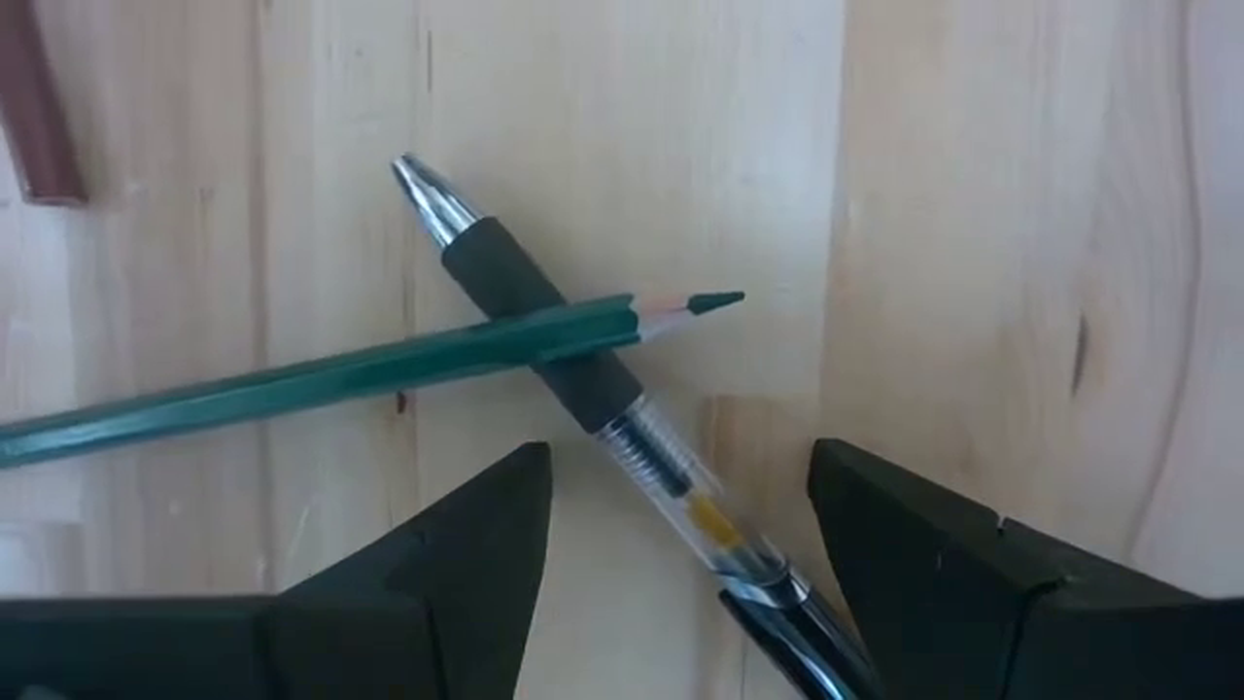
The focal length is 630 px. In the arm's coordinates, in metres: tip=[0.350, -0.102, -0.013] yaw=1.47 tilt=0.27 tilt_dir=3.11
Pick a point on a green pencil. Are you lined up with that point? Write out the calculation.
Green pencil: at (372, 370)
Where the gripper would land: (684, 459)
Error right in the image ≈ -0.051 m
Error up in the image ≈ 0.017 m
Image right, in the arm's axes = (cos(yaw), sin(yaw)) = (cos(1.47), sin(1.47)) = (0.101, 0.995)
Image up, in the arm's axes = (-sin(yaw), cos(yaw)) = (-0.995, 0.101)
Move = error right * image right + error up * image up = -0.051 * (0.101, 0.995) + 0.017 * (-0.995, 0.101) = (-0.022, -0.049) m
Target = tip + move = (0.350, -0.102) + (-0.022, -0.049) = (0.328, -0.151) m
Length of the move = sqrt((-0.022)^2 + (-0.049)^2) = 0.054 m
Lined up (within 0.02 m)? 0.054 >= 0.02, so no
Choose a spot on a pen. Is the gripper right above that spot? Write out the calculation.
Pen: at (586, 391)
Where the gripper would land: (684, 459)
Error right in the image ≈ -0.016 m
Error up in the image ≈ 0.013 m
Image right, in the arm's axes = (cos(yaw), sin(yaw)) = (cos(1.47), sin(1.47)) = (0.101, 0.995)
Image up, in the arm's axes = (-sin(yaw), cos(yaw)) = (-0.995, 0.101)
Move = error right * image right + error up * image up = -0.016 * (0.101, 0.995) + 0.013 * (-0.995, 0.101) = (-0.015, -0.015) m
Target = tip + move = (0.350, -0.102) + (-0.015, -0.015) = (0.335, -0.117) m
Length of the move = sqrt((-0.015)^2 + (-0.015)^2) = 0.021 m
Lined up (within 0.02 m)? 0.021 >= 0.02, so no
